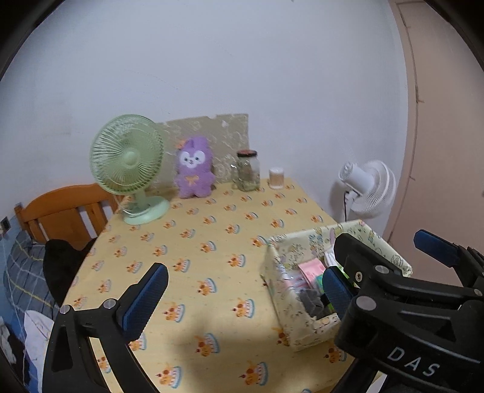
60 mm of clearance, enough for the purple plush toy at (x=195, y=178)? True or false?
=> false
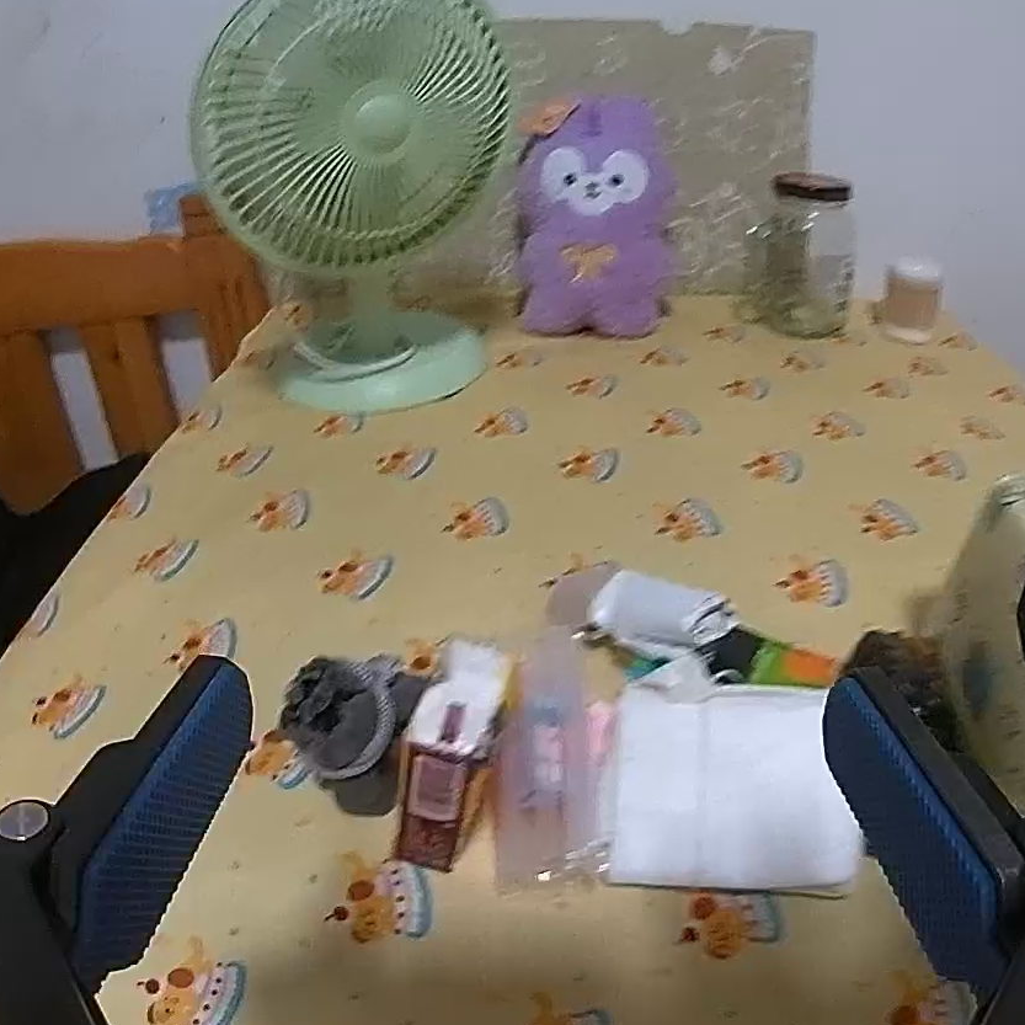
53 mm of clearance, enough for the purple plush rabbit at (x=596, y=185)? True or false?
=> false
